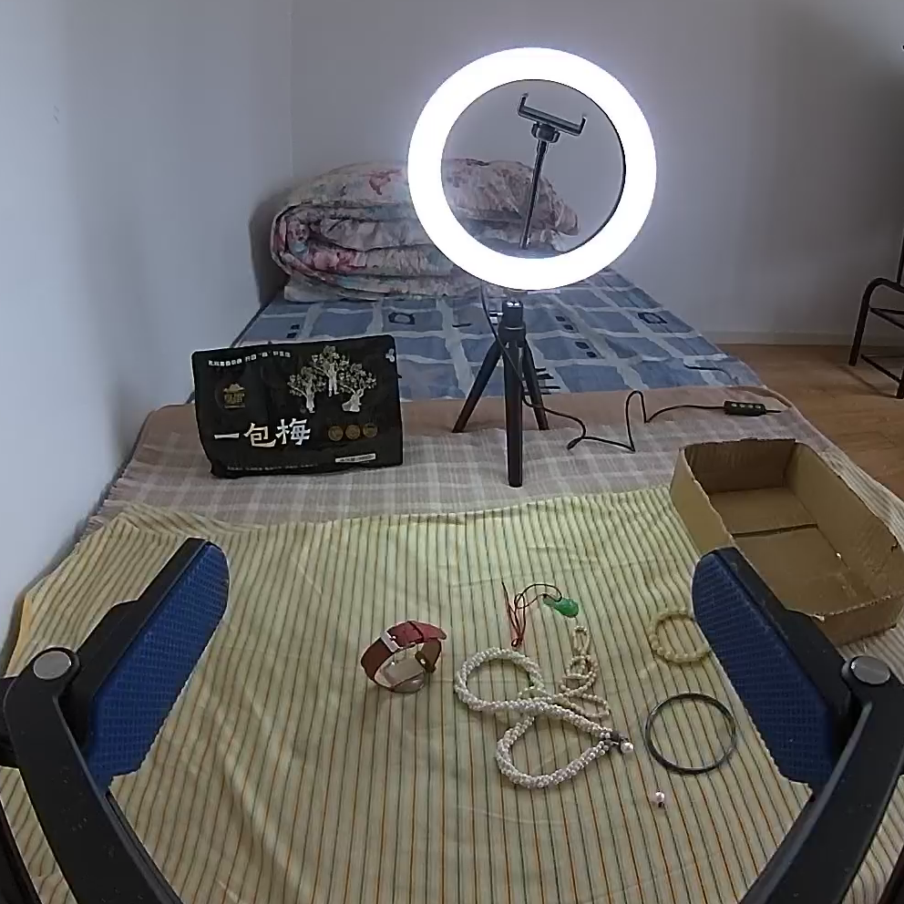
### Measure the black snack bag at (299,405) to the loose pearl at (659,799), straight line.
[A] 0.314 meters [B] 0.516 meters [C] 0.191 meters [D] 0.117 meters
[B]

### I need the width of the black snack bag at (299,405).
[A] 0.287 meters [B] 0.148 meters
[B]

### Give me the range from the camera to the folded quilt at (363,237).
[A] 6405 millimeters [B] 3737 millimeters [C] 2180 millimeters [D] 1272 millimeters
[D]

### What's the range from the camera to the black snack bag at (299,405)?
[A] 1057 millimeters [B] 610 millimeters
[B]

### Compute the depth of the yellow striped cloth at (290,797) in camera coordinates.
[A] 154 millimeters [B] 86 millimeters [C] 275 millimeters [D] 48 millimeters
[C]

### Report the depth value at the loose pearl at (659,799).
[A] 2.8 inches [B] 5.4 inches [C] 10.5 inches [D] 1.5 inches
[C]

